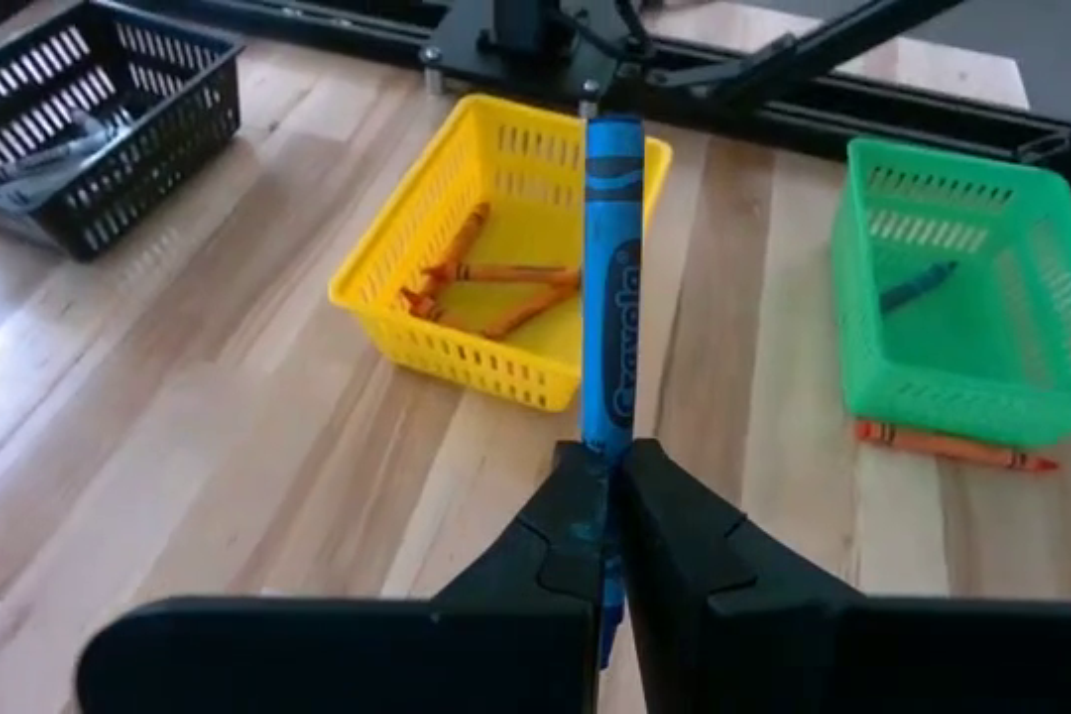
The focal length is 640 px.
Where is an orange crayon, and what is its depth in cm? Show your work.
Pixel: (956, 447)
Edges: (856, 430), (1056, 468)
Span in pixels = √((1056 − 856)² + (468 − 430)²) = 204 px
Physical span ≈ 9.4 cm
Depth = focal length × physical span / span in pixels = 640 × 9.4 / 204 = 29.5 cm
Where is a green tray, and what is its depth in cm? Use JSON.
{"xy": [978, 296], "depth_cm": 35.3}
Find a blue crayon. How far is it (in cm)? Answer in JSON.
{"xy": [615, 296], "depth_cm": 9.5}
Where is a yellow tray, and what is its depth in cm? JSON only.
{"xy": [510, 256], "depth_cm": 34.9}
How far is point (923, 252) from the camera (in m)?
0.37
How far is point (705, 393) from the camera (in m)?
0.31
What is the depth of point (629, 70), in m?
0.42
